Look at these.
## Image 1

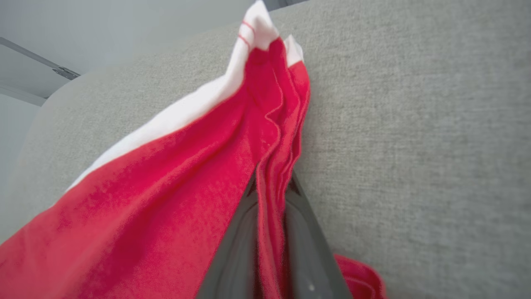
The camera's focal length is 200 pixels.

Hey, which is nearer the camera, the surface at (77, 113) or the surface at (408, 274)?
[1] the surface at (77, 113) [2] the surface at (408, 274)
[2] the surface at (408, 274)
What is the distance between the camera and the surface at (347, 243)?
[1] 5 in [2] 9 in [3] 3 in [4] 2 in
[3] 3 in
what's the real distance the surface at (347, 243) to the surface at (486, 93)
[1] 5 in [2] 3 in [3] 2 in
[2] 3 in
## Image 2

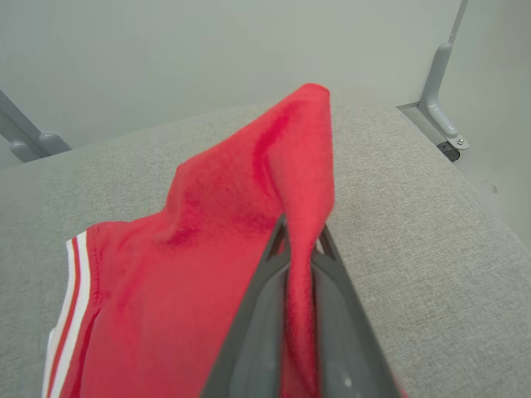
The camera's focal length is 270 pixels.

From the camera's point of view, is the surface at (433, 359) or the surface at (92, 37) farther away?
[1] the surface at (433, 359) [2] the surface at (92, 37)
[2] the surface at (92, 37)
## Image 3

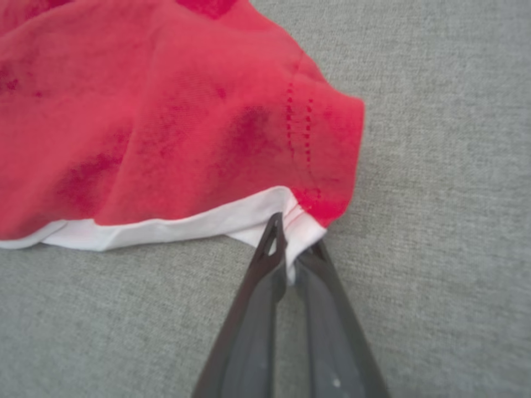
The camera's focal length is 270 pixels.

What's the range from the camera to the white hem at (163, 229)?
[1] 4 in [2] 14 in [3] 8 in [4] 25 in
[1] 4 in
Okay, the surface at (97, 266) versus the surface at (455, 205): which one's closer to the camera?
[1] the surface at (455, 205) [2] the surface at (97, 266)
[1] the surface at (455, 205)
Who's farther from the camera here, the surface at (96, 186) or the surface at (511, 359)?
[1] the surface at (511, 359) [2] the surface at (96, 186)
[2] the surface at (96, 186)
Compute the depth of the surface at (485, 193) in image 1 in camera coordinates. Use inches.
3 in
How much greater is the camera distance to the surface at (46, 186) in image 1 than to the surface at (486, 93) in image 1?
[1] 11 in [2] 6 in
[2] 6 in
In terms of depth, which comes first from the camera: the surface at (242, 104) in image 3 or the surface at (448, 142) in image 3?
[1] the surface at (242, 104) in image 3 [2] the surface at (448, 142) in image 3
[1] the surface at (242, 104) in image 3
